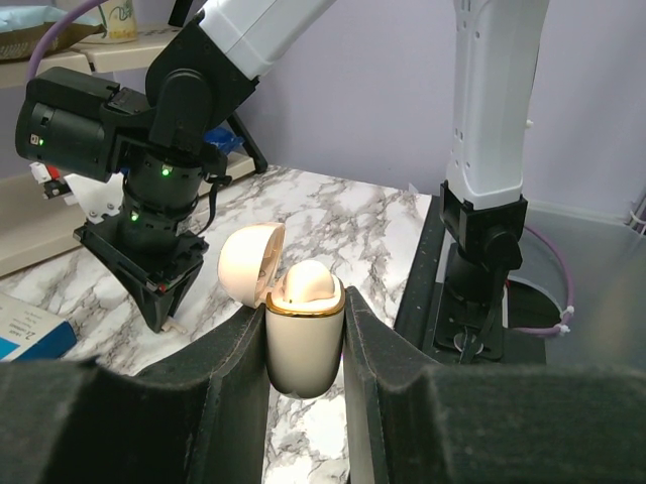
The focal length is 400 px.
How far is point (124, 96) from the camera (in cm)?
29.9
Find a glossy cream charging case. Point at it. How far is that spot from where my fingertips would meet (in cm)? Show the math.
Where the fingertips would meet: at (308, 296), depth ≈ 14.9 cm
Glossy cream charging case: at (306, 299), depth ≈ 10.9 cm
Ahead = object depth - fingertip depth = 10.9 - 14.9 = -4.0 cm
Right of the fingertips ≈ 0.1 cm
Down from the fingertips ≈ -0.4 cm
Straight-line distance = sqrt(ahead^2 + right^2 + down^2) = sqrt((-4.0)^2 + 0.1^2 + (-0.4)^2) = 4.0 cm
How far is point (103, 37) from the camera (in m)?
0.536
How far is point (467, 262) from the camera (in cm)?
43.4
